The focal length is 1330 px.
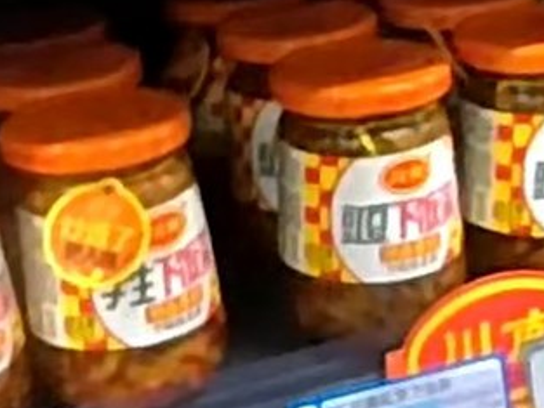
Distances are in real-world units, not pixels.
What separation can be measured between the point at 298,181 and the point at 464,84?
0.247 feet

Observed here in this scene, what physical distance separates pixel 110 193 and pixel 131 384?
2.79 inches

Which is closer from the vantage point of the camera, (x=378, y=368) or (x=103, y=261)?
(x=103, y=261)

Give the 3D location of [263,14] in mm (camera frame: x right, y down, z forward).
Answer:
(-4, -81, 571)

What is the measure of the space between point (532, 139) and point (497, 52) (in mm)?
34

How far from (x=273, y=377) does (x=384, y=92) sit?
0.367 ft

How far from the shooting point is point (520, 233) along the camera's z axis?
50.5cm

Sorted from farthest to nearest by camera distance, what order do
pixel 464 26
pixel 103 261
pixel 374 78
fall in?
pixel 464 26, pixel 374 78, pixel 103 261

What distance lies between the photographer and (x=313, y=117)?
18.46 inches

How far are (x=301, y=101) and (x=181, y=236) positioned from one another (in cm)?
6.7

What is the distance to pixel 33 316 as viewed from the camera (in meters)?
0.469

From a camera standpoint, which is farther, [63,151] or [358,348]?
[358,348]

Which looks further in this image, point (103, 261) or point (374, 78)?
point (374, 78)

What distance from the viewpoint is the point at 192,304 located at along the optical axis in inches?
18.20

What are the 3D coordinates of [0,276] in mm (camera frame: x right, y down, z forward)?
(-91, 25, 446)

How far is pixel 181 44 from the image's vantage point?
59.1cm

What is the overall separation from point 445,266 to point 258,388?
0.270 ft

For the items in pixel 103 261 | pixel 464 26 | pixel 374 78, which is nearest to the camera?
pixel 103 261

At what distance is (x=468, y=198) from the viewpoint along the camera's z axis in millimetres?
518

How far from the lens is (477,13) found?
544mm

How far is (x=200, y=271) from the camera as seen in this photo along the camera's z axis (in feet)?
1.521

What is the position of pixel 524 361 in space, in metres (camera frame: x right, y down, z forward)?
(0.095, 0.060, 0.505)

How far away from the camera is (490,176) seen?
1.660ft
